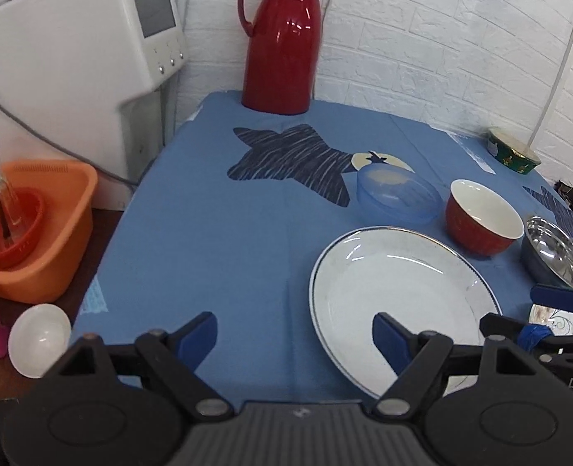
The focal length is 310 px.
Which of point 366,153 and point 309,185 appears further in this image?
point 366,153

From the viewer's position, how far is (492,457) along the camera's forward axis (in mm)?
35

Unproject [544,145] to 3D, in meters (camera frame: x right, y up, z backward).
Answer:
(0.799, 0.284, -0.684)

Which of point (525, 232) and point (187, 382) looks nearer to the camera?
point (187, 382)

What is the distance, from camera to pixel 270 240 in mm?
294

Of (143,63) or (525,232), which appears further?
(143,63)

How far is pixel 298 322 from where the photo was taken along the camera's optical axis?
23.3 centimetres

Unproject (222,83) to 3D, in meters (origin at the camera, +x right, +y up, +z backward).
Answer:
(-0.144, 0.331, -0.619)

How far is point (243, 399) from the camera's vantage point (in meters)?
0.181

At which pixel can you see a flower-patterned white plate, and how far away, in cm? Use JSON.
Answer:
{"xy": [560, 323], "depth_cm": 24.0}

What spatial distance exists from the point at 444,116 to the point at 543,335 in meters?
0.697

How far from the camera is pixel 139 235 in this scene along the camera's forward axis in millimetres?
274

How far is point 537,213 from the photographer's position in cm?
44.4

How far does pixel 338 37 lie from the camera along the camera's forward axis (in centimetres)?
55.4

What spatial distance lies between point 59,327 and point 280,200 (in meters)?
0.349

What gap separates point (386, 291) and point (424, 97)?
0.591 m

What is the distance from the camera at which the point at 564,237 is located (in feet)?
1.048

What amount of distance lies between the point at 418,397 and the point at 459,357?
33mm
